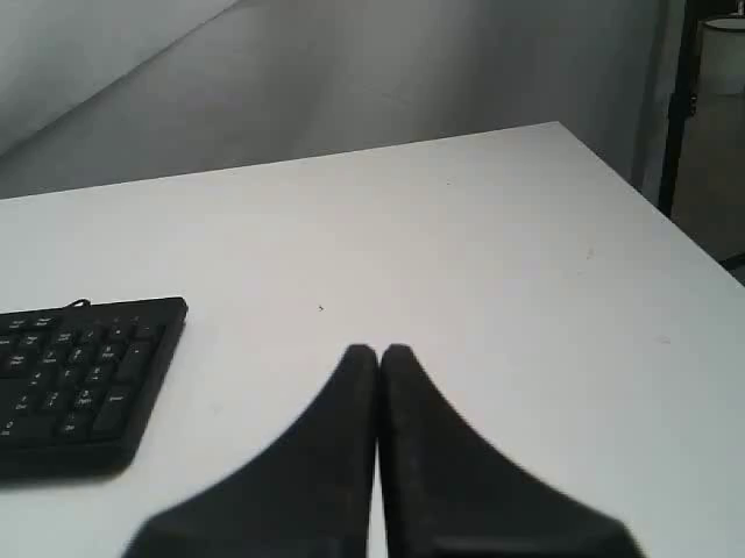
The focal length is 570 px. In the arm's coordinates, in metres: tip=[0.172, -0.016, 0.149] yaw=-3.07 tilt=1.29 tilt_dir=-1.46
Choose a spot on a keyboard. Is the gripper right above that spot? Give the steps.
Keyboard: at (84, 366)
Where the gripper would land: below the picture
Offset right in the picture ≈ -0.186 m
Offset up in the picture ≈ 0.159 m
Picture right, in the arm's axes = (cos(yaw), sin(yaw)) = (cos(-3.07), sin(-3.07)) = (-0.997, -0.072)
Picture up, in the arm's axes = (-sin(yaw), cos(yaw)) = (0.072, -0.997)
Move = offset right × picture right + offset up × picture up = -0.186 × (-0.997, -0.072) + 0.159 × (0.072, -0.997) = (0.197, -0.145) m
Goal = tip + move = (0.172, -0.016) + (0.197, -0.145) = (0.369, -0.161) m
Length of the move = √(0.197² + (-0.145)²) = 0.245 m
Lined up (within 0.02 m)? 0.245 ≥ 0.02, so no
